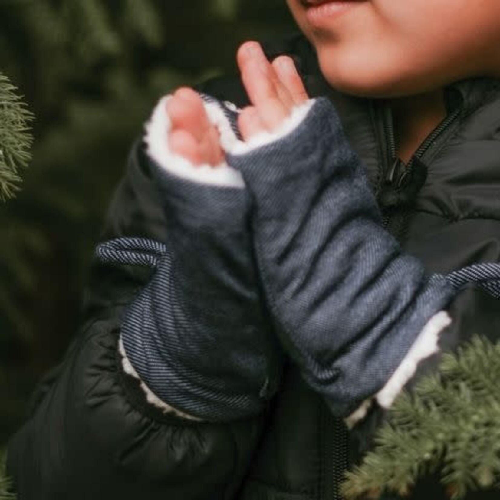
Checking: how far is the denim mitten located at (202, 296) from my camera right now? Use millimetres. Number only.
741
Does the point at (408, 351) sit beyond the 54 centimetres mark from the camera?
Yes.
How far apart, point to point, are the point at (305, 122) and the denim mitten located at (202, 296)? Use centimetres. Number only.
8.4
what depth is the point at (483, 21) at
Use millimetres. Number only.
810
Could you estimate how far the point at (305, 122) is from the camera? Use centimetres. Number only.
74.6
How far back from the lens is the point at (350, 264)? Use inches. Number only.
29.1
